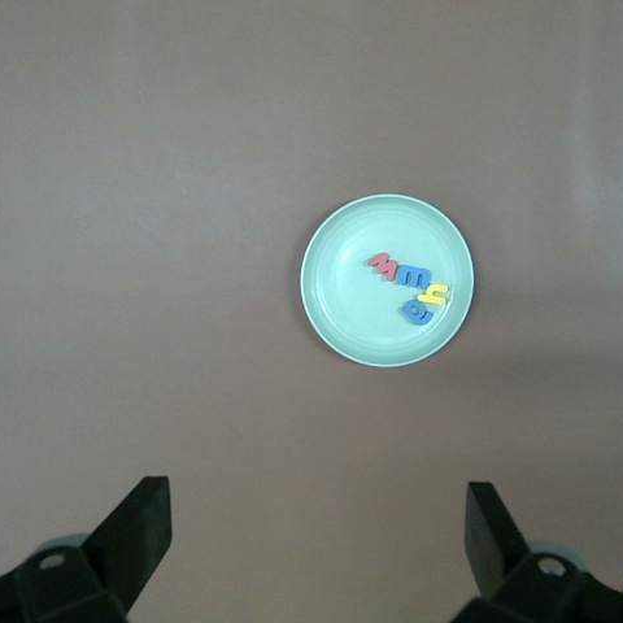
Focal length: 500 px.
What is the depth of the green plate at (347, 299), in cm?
57.8
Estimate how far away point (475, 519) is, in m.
0.138
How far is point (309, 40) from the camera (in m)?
0.570
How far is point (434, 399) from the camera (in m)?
0.627
